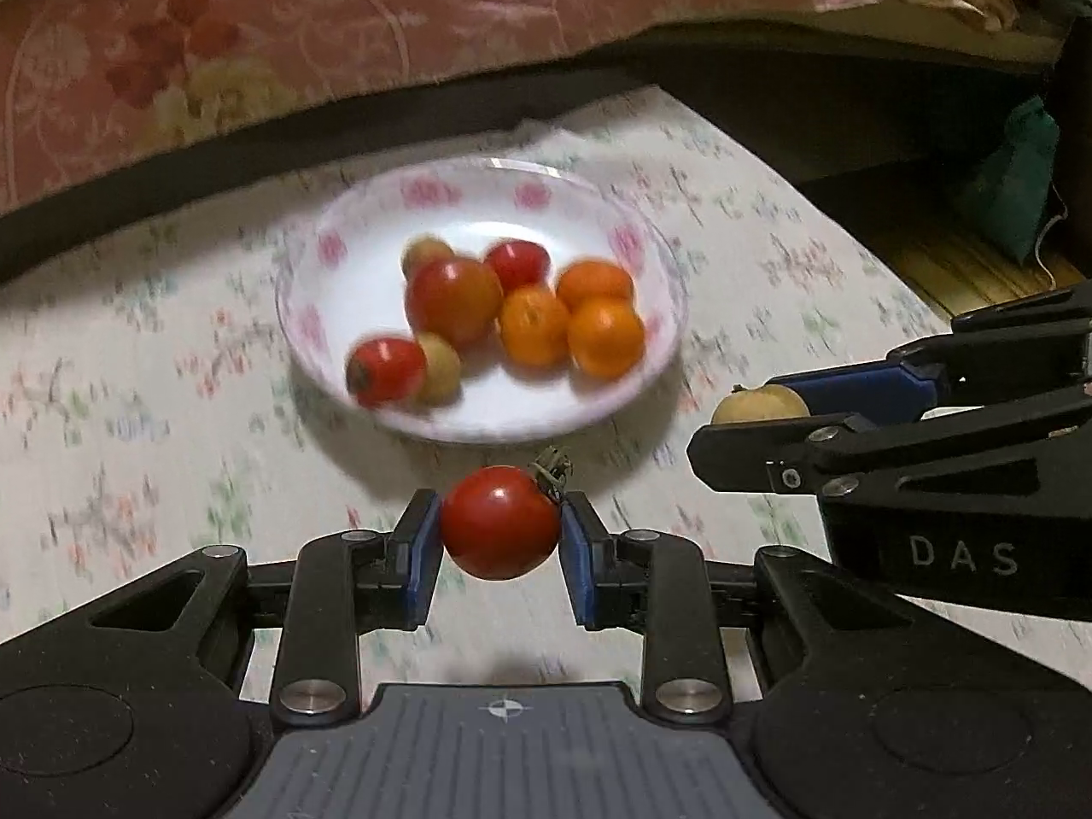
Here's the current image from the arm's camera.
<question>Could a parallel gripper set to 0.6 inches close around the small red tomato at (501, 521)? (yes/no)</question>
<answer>No</answer>
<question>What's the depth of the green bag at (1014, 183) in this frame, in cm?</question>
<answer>81.7 centimetres</answer>
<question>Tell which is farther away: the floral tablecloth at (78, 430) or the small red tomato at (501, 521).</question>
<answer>The floral tablecloth</answer>
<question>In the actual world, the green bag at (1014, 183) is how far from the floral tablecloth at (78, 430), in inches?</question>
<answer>50.0 inches</answer>
